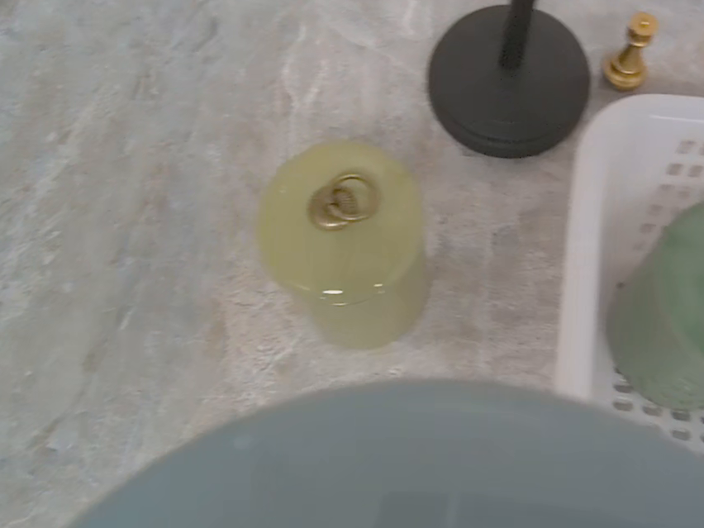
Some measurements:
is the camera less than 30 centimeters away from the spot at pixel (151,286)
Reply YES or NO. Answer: NO
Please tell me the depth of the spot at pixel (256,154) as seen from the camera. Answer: 38.6 centimeters
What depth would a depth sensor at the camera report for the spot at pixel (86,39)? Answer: 44.6 centimeters
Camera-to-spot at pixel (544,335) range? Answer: 30.9 centimeters
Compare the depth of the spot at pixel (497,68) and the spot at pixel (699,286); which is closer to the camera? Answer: the spot at pixel (699,286)
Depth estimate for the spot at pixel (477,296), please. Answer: 32.4 centimeters
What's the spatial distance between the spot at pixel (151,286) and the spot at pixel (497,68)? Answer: 25.6 centimeters
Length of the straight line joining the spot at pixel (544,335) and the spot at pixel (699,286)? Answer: 10.4 centimeters
